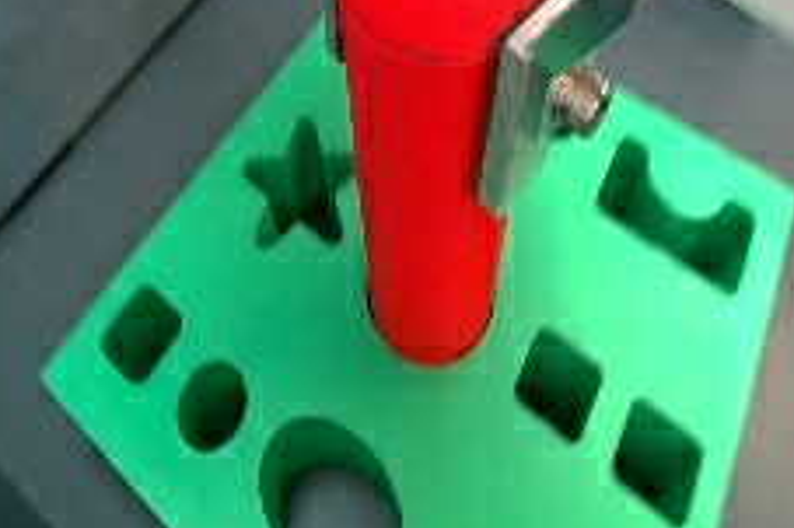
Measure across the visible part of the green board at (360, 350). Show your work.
True span ≈ 24.6 cm
Opposite edges: (109, 289), (735, 441)
Span in the image = √((735 - 109)² + (441 - 289)²) = 644 px
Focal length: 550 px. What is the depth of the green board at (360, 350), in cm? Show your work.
Distance = focal length · true span / span in the image = 550 · 24.6 / 644 = 21.0 cm
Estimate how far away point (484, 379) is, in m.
0.208
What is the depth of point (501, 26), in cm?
12.1
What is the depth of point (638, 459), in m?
0.226
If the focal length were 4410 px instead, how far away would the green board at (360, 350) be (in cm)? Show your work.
Distance = focal length · true span / span in the image = 4410 · 24.6 / 644 = 168.5 cm
